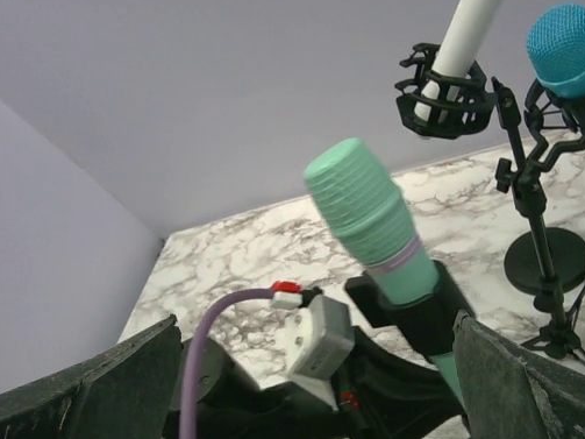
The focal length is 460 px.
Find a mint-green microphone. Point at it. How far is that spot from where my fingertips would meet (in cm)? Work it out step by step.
Where the fingertips would meet: at (315, 328), depth ≈ 14.9 cm
Mint-green microphone: at (361, 204), depth ≈ 23.4 cm
Forward = object depth - fingertip depth = 23.4 - 14.9 = 8.5 cm
Right of the fingertips ≈ 2.0 cm
Down from the fingertips ≈ -5.2 cm
Distance = √(forward² + right² + down²) = √(8.5² + 2.0² + (-5.2)²) = 10.2 cm
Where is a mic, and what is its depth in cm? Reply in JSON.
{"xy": [570, 44], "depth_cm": 29.1}
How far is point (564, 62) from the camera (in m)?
0.30
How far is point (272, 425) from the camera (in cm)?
33.7
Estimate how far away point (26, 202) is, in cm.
90.7
